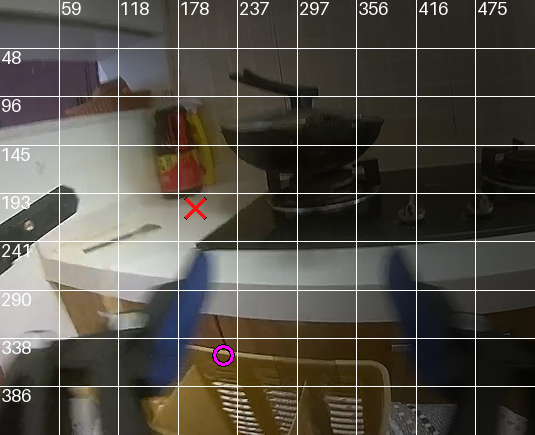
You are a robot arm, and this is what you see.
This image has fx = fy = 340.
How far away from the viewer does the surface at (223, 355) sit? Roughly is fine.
21 centimetres.
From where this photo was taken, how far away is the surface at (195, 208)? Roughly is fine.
74 centimetres.
